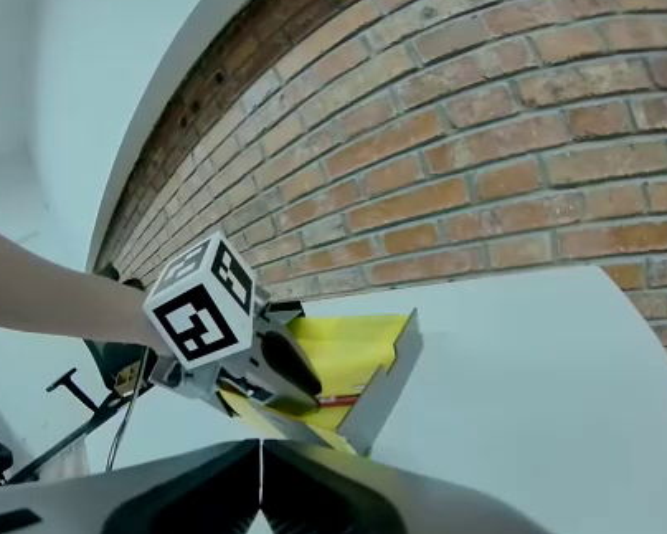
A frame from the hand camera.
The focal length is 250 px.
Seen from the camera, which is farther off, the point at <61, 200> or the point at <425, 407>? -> The point at <61, 200>
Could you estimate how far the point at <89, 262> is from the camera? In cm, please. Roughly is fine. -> About 136 centimetres
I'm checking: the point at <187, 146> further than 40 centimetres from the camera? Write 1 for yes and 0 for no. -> 1
